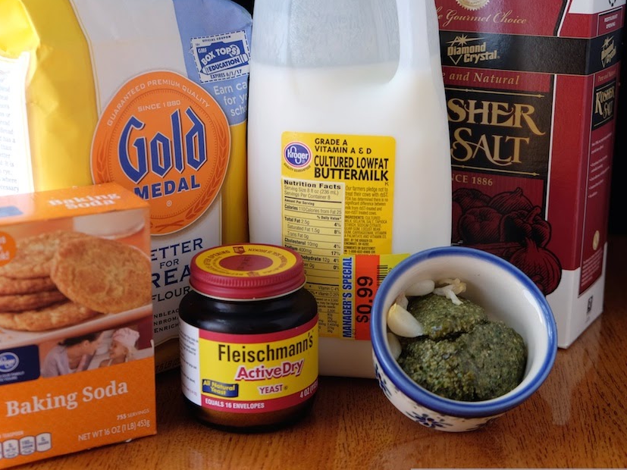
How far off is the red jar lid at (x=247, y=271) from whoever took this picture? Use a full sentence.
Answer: The image puts the red jar lid at (x=247, y=271) at a depth of 65.2 cm.
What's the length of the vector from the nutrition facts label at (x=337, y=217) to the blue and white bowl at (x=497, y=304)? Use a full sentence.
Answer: A straight line from the nutrition facts label at (x=337, y=217) to the blue and white bowl at (x=497, y=304) would be 9.0 cm long.
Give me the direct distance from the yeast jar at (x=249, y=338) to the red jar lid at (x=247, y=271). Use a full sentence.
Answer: Between the yeast jar at (x=249, y=338) and the red jar lid at (x=247, y=271), the distance is 3.3 cm.
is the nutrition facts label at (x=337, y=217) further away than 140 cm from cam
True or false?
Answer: false
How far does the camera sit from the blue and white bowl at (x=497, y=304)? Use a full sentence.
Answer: The camera sees the blue and white bowl at (x=497, y=304) at a depth of 67.6 cm.
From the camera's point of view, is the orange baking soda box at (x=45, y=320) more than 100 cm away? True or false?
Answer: false
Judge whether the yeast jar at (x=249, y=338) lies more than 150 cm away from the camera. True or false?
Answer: false
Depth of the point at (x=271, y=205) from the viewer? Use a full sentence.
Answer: The point at (x=271, y=205) lies at roughly 71.1 cm from the camera.
